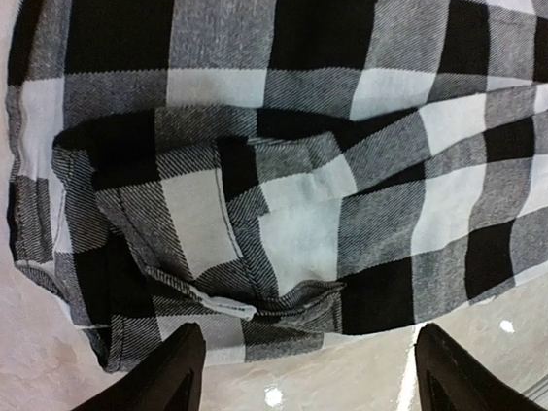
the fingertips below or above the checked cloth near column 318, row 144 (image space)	below
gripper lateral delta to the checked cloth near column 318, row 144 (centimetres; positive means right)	0.3
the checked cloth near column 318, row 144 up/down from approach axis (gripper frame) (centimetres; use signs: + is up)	4.5
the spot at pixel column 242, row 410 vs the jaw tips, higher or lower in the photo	lower
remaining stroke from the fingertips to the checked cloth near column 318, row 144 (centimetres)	5.3
